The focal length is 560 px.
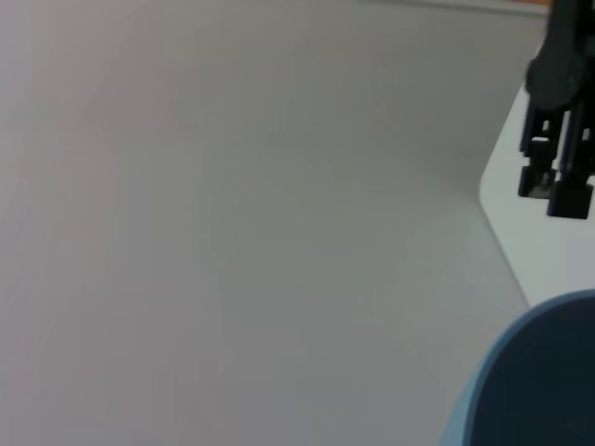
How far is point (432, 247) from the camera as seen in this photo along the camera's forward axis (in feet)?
2.25

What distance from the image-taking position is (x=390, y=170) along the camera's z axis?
0.78m

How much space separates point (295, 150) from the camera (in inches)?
30.64

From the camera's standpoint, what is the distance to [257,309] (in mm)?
582

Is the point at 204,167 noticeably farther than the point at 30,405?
Yes

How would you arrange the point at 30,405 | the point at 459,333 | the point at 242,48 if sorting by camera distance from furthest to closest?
the point at 242,48 > the point at 459,333 > the point at 30,405

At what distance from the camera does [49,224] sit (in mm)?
633

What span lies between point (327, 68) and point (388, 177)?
0.22 meters

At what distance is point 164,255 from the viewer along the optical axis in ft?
2.03

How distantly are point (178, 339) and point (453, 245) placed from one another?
35.1 centimetres

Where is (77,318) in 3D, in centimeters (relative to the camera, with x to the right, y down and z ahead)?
(-20.6, 9.0, 55.0)

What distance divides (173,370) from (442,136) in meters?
0.53

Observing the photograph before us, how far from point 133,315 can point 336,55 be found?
1.725 ft

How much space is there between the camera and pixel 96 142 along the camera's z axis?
73.7 centimetres

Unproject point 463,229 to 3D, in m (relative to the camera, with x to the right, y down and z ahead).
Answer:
(0.217, 0.006, 0.717)

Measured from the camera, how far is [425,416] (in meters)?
0.52

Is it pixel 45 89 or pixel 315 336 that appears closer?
pixel 315 336

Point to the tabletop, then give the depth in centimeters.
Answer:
[539, 242], 61.8 centimeters
